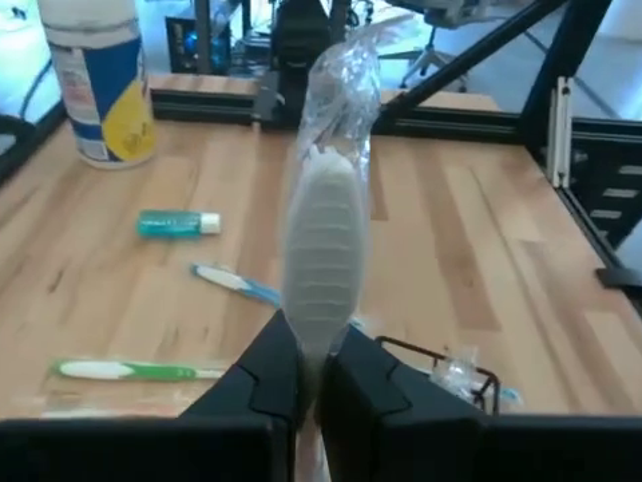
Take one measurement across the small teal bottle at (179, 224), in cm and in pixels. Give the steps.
True size ≈ 8.9 cm
Edges: (138, 224), (220, 224)
Apparent size = 220 − 138 = 82 px
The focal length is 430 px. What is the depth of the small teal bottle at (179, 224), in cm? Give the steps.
Distance from the camera = focal length × true size ÷ apparent size = 430 × 8.9 ÷ 82 = 46.7 cm
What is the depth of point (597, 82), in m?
3.005
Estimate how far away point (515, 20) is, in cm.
55.5
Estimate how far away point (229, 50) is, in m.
2.671
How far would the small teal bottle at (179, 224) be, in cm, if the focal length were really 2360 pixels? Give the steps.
Distance from the camera = focal length × true size ÷ apparent size = 2360 × 8.9 ÷ 82 = 256.1 cm
